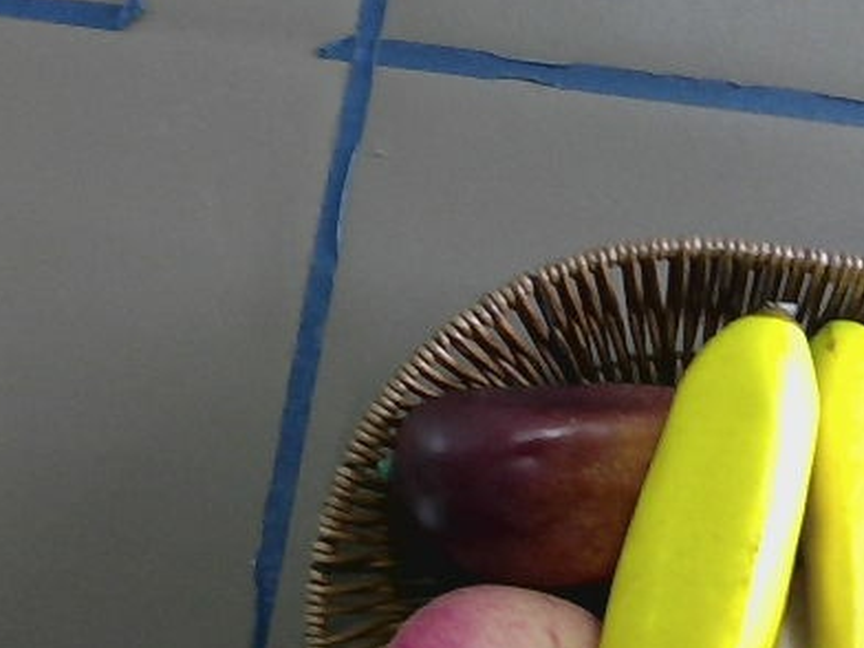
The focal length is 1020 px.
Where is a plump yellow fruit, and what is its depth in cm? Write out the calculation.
Position in the image: (702, 582)
Endpoints: (612, 590), (782, 618)
Apparent size = √((782 - 612)² + (618 - 590)²) = 172 px
True size ≈ 4.1 cm
Distance = focal length × true size / apparent size = 1020 × 4.1 / 172 = 24.3 cm
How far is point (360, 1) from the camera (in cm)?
37.2
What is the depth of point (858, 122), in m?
0.352
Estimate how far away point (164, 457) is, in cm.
37.1
